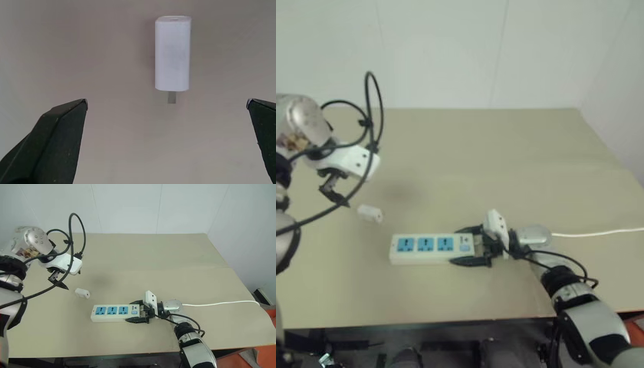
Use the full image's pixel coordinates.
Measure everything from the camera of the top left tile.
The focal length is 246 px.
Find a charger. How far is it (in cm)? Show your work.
Position in the image: (174, 53)
Edge pixels: (155, 59), (189, 59)
Size in pixels = 189 - 155 = 34 px
Real size ≈ 2.3 cm
Distance from the camera = focal length * real size / size in pixels = 246 * 2.3 / 34 = 16.6 cm
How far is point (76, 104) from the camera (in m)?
0.091
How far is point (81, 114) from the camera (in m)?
0.095
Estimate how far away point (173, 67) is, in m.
0.168
